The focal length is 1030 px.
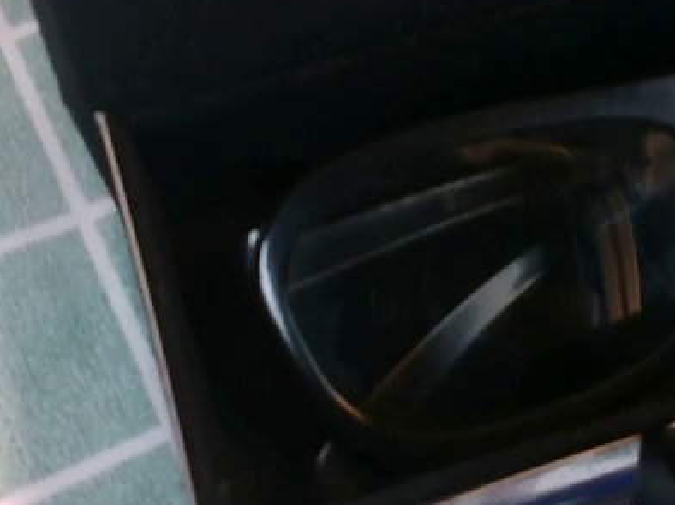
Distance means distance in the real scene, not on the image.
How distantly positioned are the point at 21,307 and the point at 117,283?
0.016m

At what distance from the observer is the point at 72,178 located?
184mm

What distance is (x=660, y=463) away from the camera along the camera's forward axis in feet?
0.351

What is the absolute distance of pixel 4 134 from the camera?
18.9 centimetres

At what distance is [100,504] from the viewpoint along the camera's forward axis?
0.158 meters

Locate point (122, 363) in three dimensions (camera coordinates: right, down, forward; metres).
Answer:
(-0.035, 0.018, 0.168)

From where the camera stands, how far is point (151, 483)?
16.0 cm

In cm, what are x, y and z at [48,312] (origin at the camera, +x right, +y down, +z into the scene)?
(-4.8, 1.0, 17.3)

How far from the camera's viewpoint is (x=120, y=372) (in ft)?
0.550

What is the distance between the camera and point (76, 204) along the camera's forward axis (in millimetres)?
182

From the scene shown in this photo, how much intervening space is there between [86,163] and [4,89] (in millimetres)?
23

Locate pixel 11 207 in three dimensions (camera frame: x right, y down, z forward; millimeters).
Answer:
(-57, -8, 182)

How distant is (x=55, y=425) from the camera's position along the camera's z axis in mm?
164

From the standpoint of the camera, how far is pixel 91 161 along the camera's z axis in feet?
0.607
